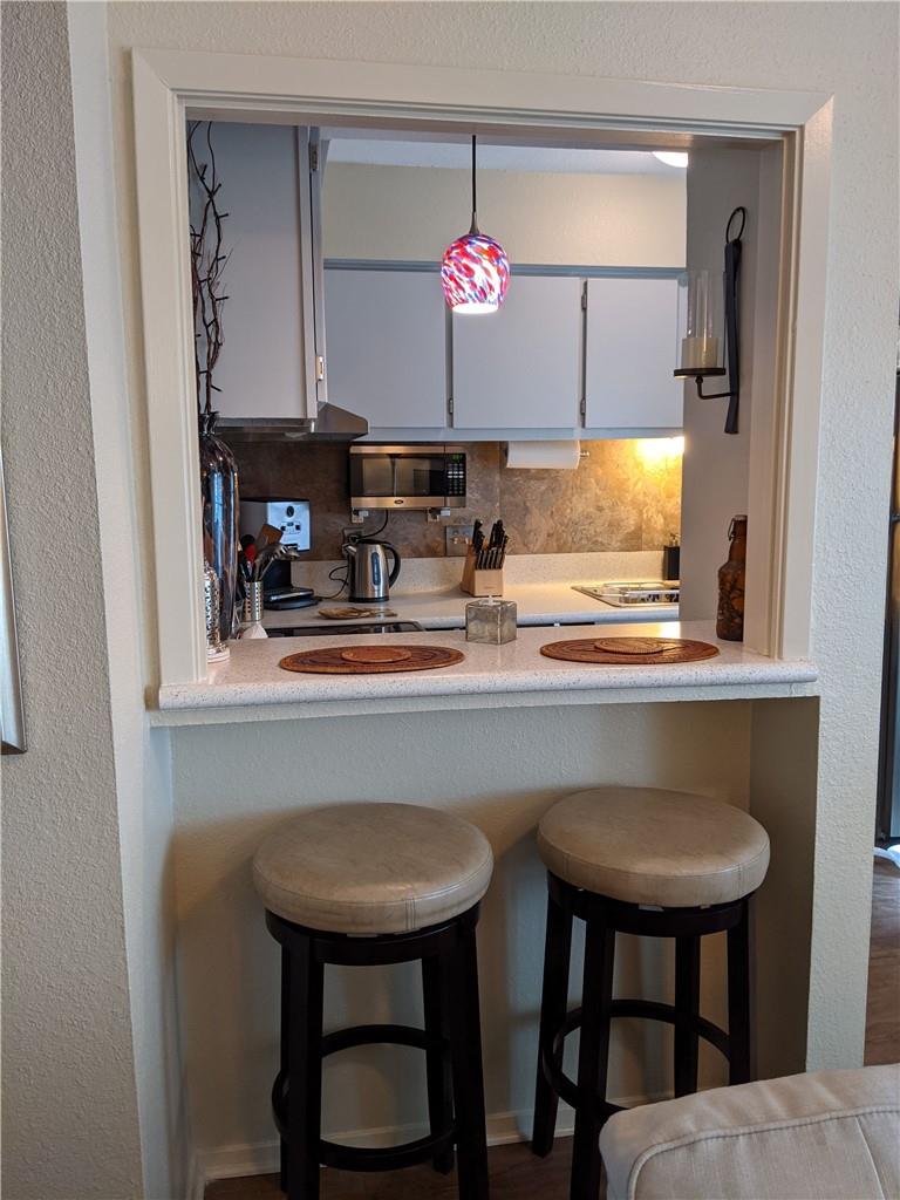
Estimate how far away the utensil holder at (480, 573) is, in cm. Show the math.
Edge pixels: (483, 549), (483, 598)
Real span ≈ 17.9 cm
Span in the image = 598 - 549 = 49 px
Focal length ≈ 940 px
Depth = focal length · real span / span in the image = 940 · 17.9 / 49 = 343.4 cm
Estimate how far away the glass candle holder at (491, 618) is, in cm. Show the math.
Edge pixels: (464, 621), (517, 621)
Real span ≈ 9.8 cm
Span in the image = 517 - 464 = 53 px
Depth = focal length · real span / span in the image = 940 · 9.8 / 53 = 173.8 cm
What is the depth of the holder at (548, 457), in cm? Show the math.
Edge pixels: (505, 455), (581, 455)
Real span ≈ 27.7 cm
Span in the image = 581 - 505 = 76 px
Depth = focal length · real span / span in the image = 940 · 27.7 / 76 = 342.6 cm
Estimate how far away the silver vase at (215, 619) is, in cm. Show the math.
Edge pixels: (205, 562), (219, 661)
Real span ≈ 17.1 cm
Span in the image = √((219 - 205)² + (661 - 562)²) = 100 px
Depth = focal length · real span / span in the image = 940 · 17.1 / 100 = 160.7 cm
